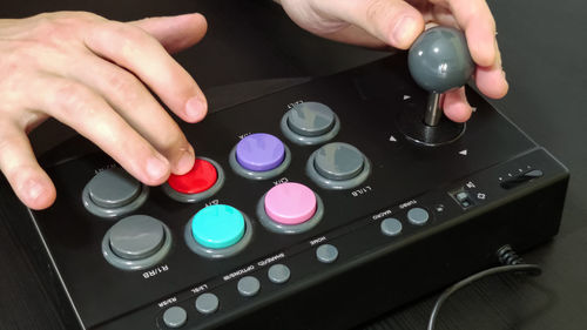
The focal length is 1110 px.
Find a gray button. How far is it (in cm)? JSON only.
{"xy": [136, 237], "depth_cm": 52.1}
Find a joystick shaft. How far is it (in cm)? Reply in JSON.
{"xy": [436, 78], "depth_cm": 53.7}
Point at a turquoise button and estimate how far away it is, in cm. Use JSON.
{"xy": [217, 227], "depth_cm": 52.1}
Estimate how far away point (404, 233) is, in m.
0.524
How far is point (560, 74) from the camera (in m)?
0.677
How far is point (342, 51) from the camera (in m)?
0.683
